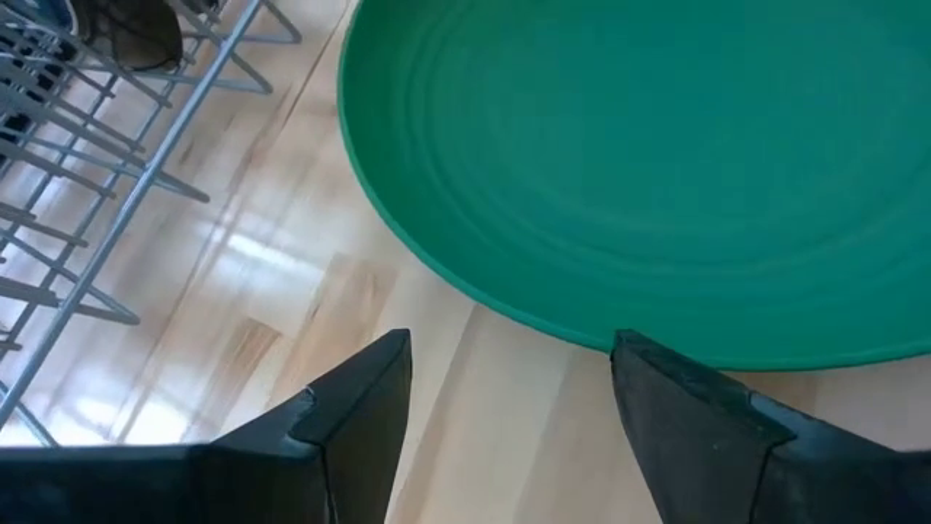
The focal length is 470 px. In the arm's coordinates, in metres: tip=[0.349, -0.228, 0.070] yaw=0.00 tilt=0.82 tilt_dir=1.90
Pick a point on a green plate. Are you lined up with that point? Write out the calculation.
Green plate: at (642, 160)
Where the gripper would land if lowered vertically: (565, 396)
Gap right in the picture ~ 0.039 m
Gap up in the picture ~ 0.084 m
Picture right, in the arm's axes = (cos(yaw), sin(yaw)) = (cos(0.00), sin(0.00)) = (1.000, 0.000)
Picture up, in the arm's axes = (-sin(yaw), cos(yaw)) = (0.000, 1.000)
Move = gap right * picture right + gap up * picture up = 0.039 * (1.000, 0.000) + 0.084 * (0.000, 1.000) = (0.039, 0.084) m
Goal = tip + move = (0.349, -0.228) + (0.039, 0.084) = (0.388, -0.144) m
Distance to move = sqrt(0.039**2 + 0.084**2) = 0.093 m
Lined up (within 0.02 m)? 0.093 >= 0.02, so no
